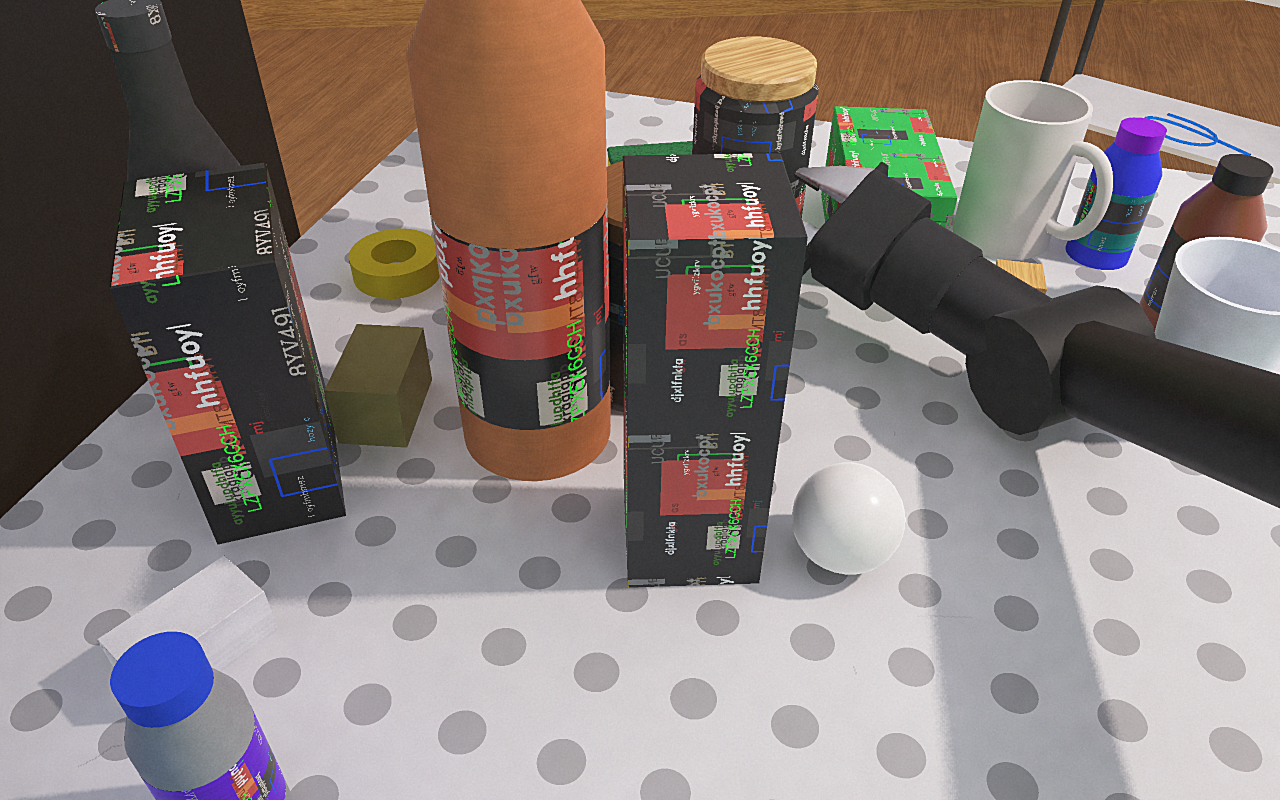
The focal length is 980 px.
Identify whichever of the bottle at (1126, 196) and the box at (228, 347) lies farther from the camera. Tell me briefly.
The more distant is the bottle.
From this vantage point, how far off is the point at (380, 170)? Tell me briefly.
The point at (380, 170) sits about 0.831 m away.
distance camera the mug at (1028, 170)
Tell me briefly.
The depth is 0.688 m.
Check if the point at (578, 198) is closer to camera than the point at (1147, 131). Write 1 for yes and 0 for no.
1
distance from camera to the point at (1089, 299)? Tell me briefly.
Close to 0.552 m.
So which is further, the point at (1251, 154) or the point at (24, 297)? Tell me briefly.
The point at (1251, 154).
